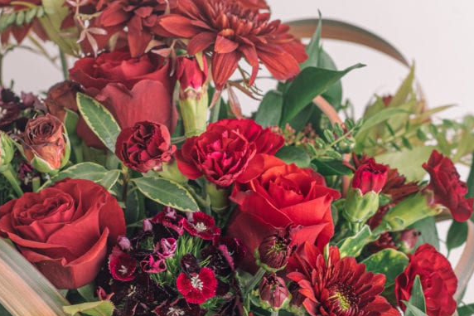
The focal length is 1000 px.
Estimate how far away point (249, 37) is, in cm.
52.7
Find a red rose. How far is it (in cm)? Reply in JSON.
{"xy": [63, 229], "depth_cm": 48.3}
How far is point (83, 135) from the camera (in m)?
0.56
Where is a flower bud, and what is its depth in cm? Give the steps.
Location: (193, 94)
Edges: (191, 57), (195, 134)
Apparent size = sqrt((195 - 191)^2 + (134 - 57)^2) = 77 px
Physical size: about 4.1 cm
Distance from the camera = focal length * physical size / apparent size = 1000 * 4.1 / 77 = 53.2 cm
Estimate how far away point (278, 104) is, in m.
0.60
